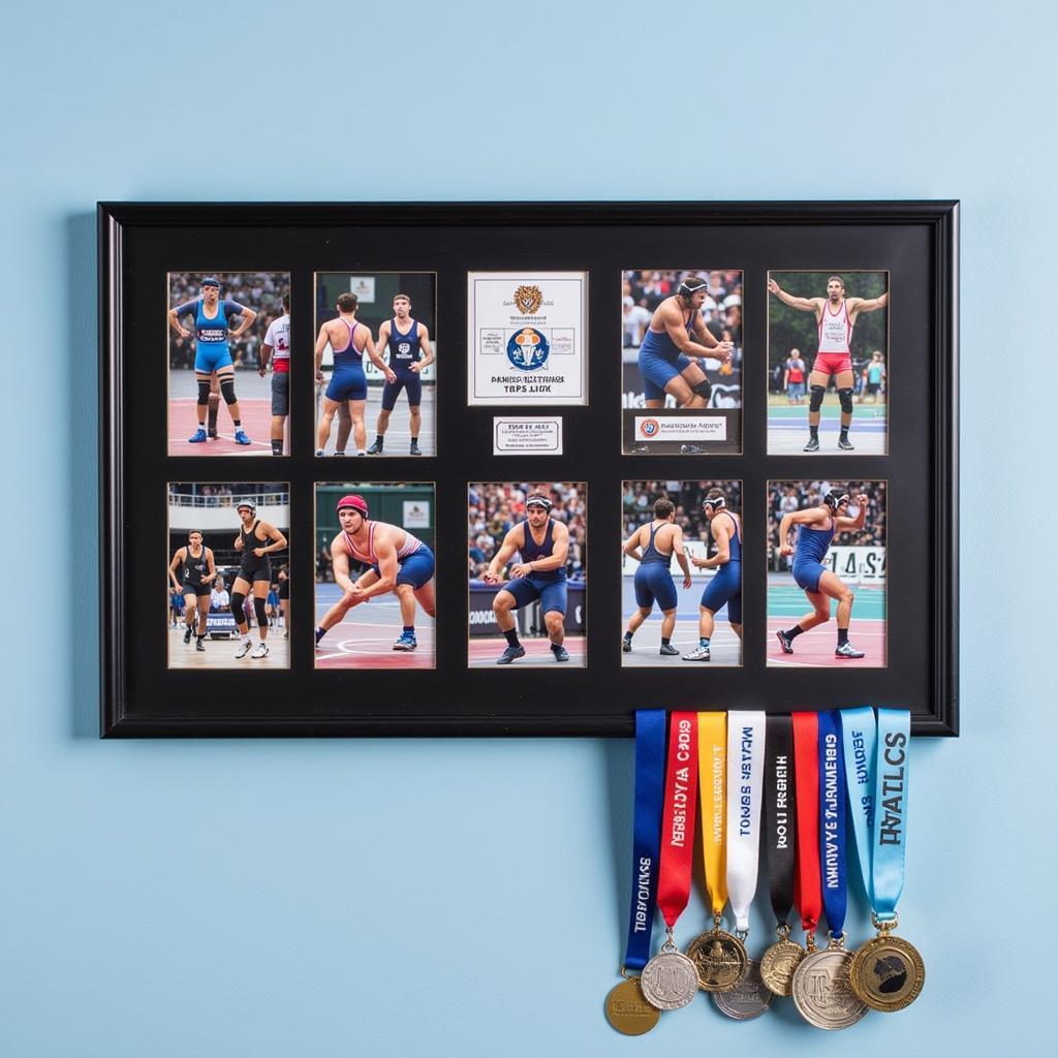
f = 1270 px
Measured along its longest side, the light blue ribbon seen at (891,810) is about 7.3 inches.
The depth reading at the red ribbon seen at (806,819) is 43.4 inches.
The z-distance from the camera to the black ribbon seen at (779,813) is 43.6 inches.
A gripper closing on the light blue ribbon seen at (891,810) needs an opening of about 1.1 inches.
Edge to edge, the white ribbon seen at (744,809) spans 1.1 inches.
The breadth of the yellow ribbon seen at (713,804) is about 0.8 inches.
